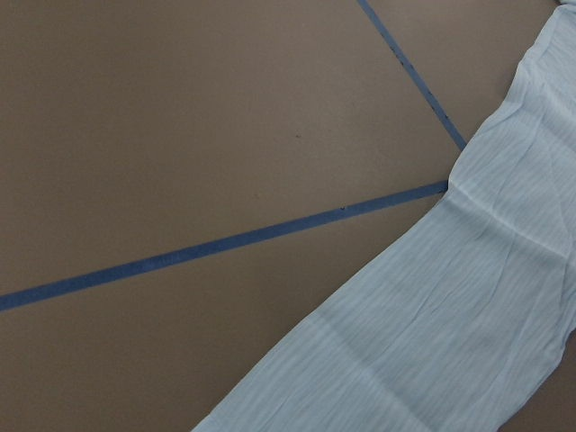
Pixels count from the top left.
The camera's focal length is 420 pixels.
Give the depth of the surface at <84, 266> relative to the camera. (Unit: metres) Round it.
Roughly 0.27 metres
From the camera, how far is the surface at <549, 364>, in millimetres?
Roughly 282 millimetres
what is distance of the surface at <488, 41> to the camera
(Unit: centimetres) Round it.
Roughly 46 centimetres
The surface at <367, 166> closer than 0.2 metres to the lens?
No
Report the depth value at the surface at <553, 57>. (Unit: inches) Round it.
Roughly 18 inches
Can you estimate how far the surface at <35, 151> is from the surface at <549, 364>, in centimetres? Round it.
Roughly 39 centimetres
